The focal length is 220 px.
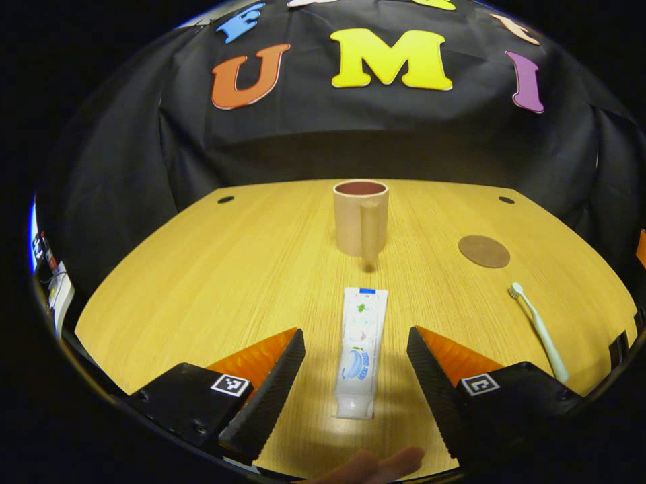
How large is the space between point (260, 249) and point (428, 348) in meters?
0.29

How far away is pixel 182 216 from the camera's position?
1.690 feet

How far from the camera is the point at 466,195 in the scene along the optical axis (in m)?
0.44

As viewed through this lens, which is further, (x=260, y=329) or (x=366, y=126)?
(x=366, y=126)

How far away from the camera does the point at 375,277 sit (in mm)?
248

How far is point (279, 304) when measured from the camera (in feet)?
0.75

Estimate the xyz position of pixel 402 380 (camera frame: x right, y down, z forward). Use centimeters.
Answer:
(6.0, 13.1, 13.4)

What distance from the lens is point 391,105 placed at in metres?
0.44

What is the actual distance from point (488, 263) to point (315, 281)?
0.24 metres

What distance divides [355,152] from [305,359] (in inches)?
21.80

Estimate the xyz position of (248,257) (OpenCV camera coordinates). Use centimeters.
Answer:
(-11.4, 2.6, 31.3)

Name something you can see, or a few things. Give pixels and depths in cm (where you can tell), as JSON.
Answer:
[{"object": "coaster", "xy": [484, 251], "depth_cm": 25.6}, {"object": "flat-lying toothpaste", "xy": [359, 349]}, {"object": "cup", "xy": [360, 216], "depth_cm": 25.2}, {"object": "desk", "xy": [213, 283], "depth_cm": 26.8}, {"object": "toothbrush", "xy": [539, 329]}]

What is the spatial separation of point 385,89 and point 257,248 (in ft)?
1.77

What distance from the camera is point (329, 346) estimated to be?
0.580ft

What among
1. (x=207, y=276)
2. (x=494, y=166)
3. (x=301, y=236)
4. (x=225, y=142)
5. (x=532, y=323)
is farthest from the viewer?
(x=225, y=142)

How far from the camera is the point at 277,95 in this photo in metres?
0.47

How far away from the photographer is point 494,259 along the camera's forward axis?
23.7cm

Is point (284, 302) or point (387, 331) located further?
point (284, 302)
